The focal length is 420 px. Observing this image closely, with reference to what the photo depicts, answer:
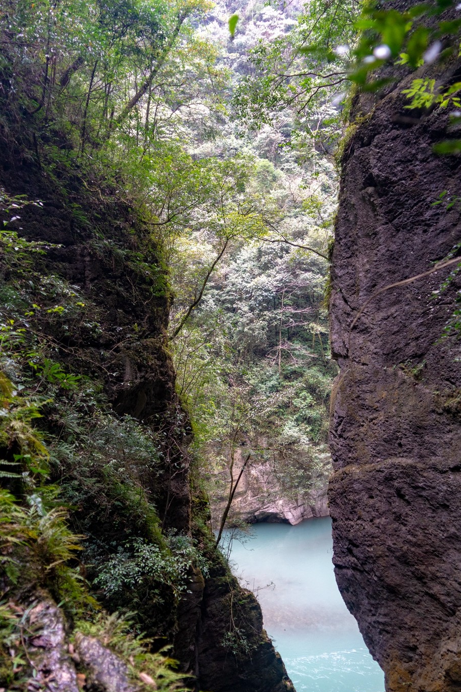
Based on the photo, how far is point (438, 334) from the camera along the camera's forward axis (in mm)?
5129

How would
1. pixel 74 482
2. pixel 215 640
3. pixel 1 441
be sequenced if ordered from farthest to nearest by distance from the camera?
pixel 215 640
pixel 74 482
pixel 1 441

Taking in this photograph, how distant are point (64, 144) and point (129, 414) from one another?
15.4ft

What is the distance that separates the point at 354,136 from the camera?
632 centimetres

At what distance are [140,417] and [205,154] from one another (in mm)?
14398

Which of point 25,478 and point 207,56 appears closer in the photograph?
point 25,478

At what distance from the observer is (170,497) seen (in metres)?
7.05

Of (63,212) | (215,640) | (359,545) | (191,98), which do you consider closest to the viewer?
(359,545)

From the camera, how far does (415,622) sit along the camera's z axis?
16.4ft

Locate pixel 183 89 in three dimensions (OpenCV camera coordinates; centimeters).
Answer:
(-106, -571, 946)

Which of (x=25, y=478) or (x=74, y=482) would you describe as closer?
(x=25, y=478)

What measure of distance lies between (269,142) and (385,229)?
1707 centimetres

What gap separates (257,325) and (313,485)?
5.99 meters

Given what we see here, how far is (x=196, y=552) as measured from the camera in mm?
6551

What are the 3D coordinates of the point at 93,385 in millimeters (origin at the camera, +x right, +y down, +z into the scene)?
(-1810, 520, 5488)

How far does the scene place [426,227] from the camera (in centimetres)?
540

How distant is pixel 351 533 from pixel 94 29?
8.14 meters

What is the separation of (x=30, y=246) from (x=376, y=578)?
569cm

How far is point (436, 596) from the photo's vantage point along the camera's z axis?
188 inches

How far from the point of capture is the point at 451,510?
4673 mm

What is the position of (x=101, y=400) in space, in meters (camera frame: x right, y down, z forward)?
(-1.76, 0.74, 5.67)

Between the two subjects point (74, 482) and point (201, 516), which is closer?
point (74, 482)

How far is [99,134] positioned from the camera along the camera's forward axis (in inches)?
303
